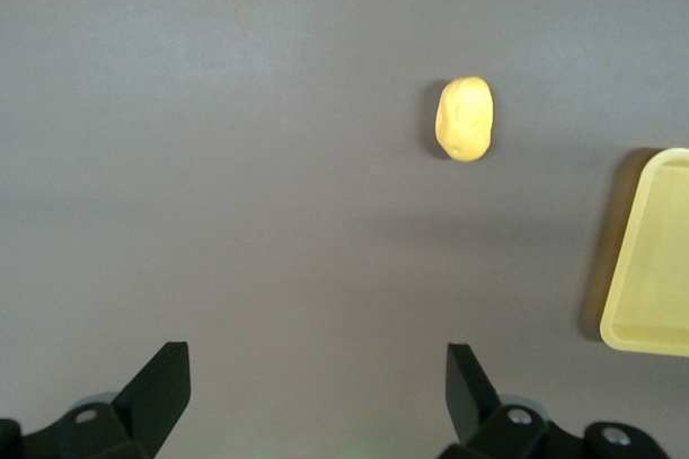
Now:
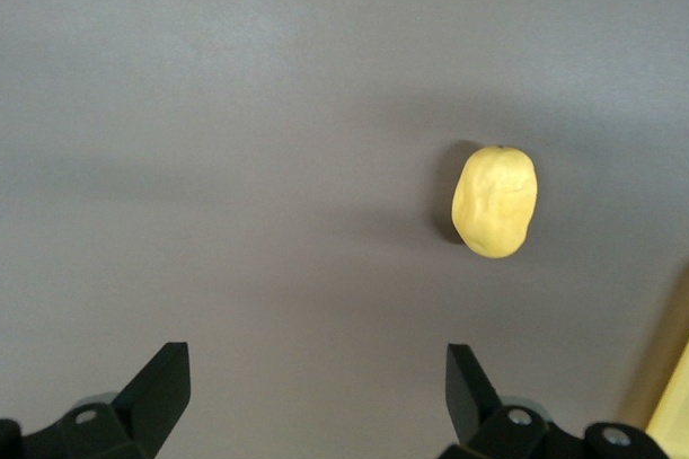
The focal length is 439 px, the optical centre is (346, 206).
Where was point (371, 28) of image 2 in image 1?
[368, 7]
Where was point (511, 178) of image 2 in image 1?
[473, 94]
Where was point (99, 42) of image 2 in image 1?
[182, 31]
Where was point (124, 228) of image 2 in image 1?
[200, 165]
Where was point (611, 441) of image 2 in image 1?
on the gripper
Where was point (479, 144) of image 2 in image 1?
[451, 80]
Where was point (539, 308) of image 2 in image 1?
[508, 202]
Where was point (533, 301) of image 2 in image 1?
[503, 197]
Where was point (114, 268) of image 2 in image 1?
[193, 198]
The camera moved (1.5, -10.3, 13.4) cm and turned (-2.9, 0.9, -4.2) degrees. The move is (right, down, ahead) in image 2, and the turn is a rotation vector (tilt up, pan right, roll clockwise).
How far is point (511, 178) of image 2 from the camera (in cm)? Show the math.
Match in image 1: (473, 94)
Lens distortion: small
Without the rotation = (473, 94) rotated by (2.9, -0.9, 4.2) degrees = (476, 80)
Parallax in y = 80 - 178 = -98 px
Pixels from centre = 80 - 206 = -126 px
Depth = (focal length * move down - pixels from centre * move ahead) / parallax = (439 * (-10.3) - (-126) * 13.4) / (-98) = (-4521.7 - (-1688.4)) / (-98) = -2833.3 / (-98) = 28.9 cm
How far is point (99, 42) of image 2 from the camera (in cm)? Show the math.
Match in image 1: (182, 31)
Lens distortion: small
Without the rotation = (182, 31) rotated by (2.9, -0.9, 4.2) degrees = (185, -9)
Parallax in x = 185 - 99 = 86 px
Pixels from centre = 185 - 346 = -161 px
Depth = (focal length * move right - pixels from centre * move ahead) / parallax = (439 * 1.5 - (-161) * 13.4) / 86 = (658.5 - (-2157.4)) / 86 = 2815.9 / 86 = 32.7 cm
